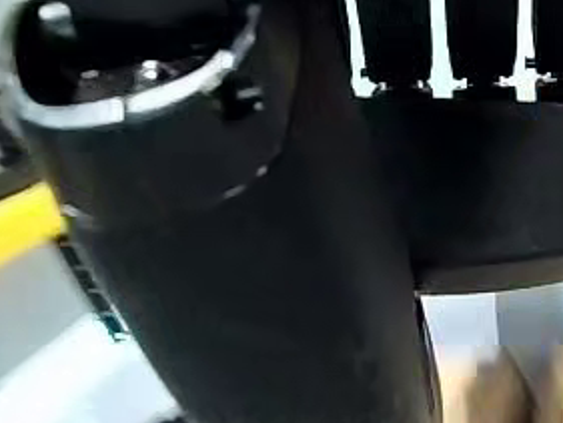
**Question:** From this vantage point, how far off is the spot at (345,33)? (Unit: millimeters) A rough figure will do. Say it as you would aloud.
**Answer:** seventy-two millimetres

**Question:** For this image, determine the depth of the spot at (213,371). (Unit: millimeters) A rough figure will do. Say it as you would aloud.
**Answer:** seventy-three millimetres

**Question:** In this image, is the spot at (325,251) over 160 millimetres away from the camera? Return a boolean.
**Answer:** false

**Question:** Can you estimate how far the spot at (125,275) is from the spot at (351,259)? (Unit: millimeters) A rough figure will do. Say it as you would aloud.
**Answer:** twenty-three millimetres

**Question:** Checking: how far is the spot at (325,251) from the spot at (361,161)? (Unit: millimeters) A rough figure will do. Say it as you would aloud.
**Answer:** eleven millimetres

